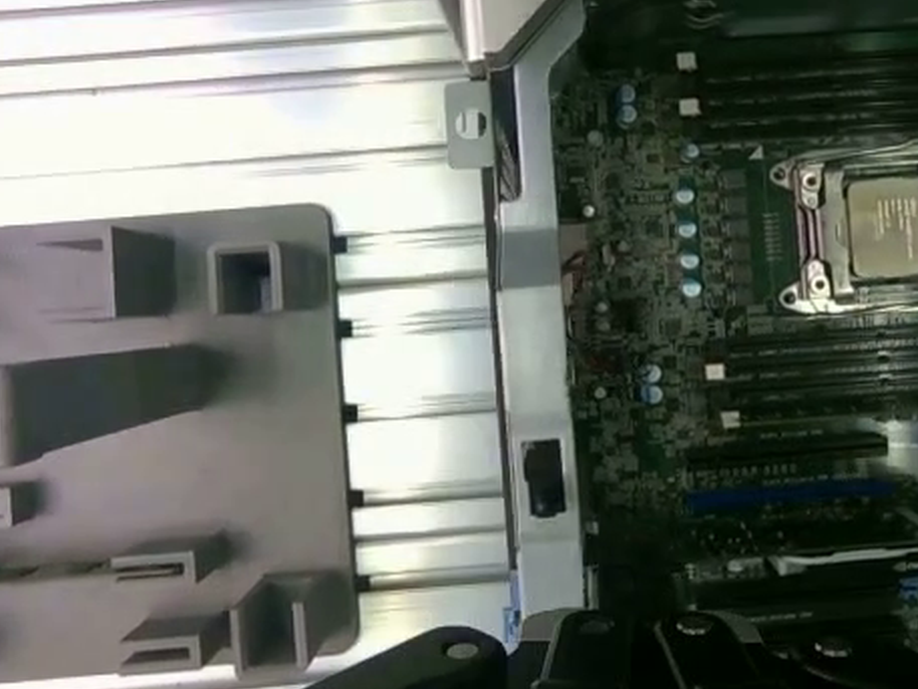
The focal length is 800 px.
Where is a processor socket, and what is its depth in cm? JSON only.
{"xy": [888, 215], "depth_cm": 35.4}
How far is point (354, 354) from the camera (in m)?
0.372
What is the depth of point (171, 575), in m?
0.339
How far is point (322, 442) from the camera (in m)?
0.365
